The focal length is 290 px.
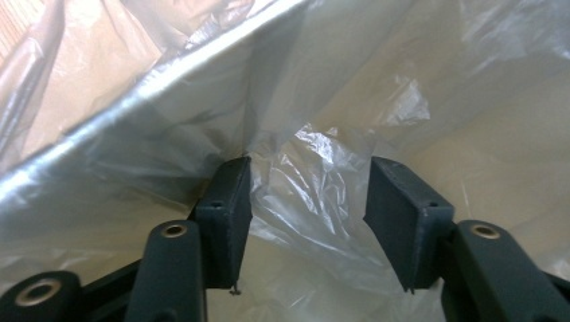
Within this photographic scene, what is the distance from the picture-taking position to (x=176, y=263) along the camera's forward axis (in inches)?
2.18

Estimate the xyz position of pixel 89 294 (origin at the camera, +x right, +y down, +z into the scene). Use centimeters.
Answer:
(-3.8, 2.6, 5.7)

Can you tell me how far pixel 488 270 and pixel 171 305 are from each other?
5.4cm

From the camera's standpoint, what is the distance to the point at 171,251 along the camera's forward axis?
58 mm

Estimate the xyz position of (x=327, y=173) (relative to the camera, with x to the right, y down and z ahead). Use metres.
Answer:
(0.024, 0.007, 0.161)

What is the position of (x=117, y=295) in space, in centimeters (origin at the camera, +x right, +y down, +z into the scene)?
(-3.5, 2.8, 6.1)

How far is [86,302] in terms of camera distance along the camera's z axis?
56 millimetres

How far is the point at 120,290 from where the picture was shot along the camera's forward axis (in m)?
0.060

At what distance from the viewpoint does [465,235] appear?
0.061 metres

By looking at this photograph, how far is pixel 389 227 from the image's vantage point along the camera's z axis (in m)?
0.082

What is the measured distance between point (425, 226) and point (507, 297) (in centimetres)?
2.2

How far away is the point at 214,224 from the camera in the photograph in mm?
69

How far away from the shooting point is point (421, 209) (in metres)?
0.067

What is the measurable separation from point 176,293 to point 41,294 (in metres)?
0.026

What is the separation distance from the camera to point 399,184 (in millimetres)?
78

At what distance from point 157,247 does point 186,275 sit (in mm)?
11
